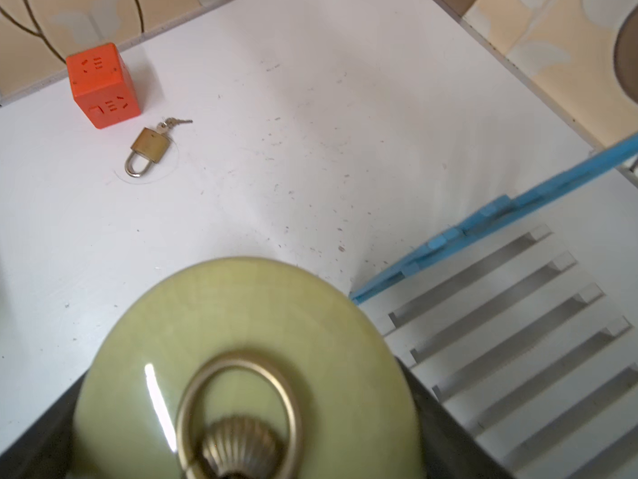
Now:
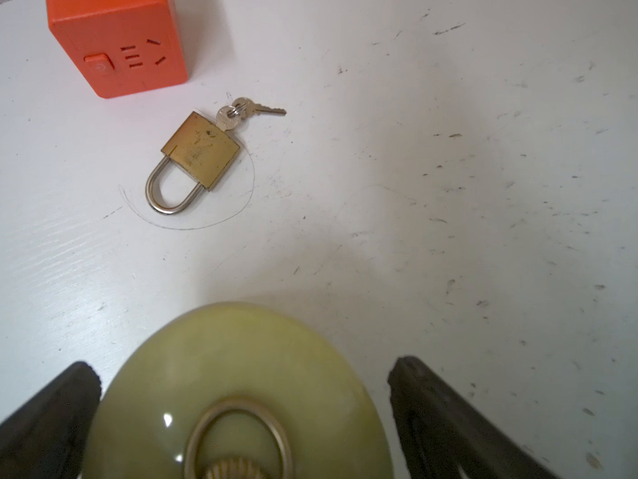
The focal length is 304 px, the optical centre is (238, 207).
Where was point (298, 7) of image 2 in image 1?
[195, 68]
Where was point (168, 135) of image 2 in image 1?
[133, 140]
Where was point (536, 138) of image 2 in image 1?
[318, 113]
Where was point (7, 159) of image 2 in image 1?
[54, 165]
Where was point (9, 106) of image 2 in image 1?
[51, 140]
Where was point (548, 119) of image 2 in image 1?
[324, 103]
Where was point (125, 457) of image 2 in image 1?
moved
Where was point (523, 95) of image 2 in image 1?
[311, 94]
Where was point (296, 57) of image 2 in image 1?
[195, 93]
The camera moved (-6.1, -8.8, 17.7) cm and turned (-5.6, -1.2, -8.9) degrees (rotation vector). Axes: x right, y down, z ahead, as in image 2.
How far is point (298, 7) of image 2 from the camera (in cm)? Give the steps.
In image 1: (195, 68)
Lens distortion: small, but non-square pixels can throw off triangulation
Depth by eye ≈ 21.2 cm
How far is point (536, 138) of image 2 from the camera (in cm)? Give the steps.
In image 1: (318, 113)
Lens distortion: small, but non-square pixels can throw off triangulation
Depth by eye ≈ 19.1 cm
